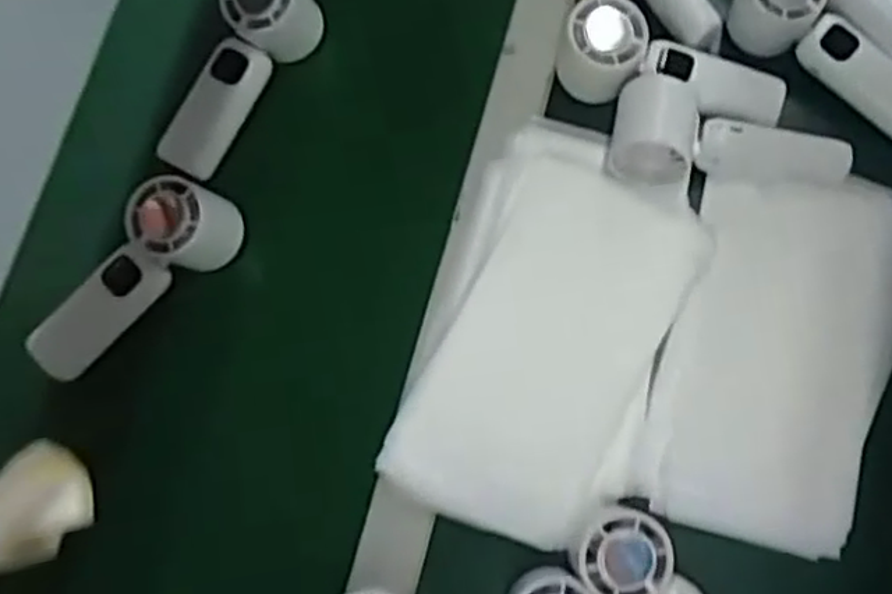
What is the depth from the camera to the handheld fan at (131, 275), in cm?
57.0
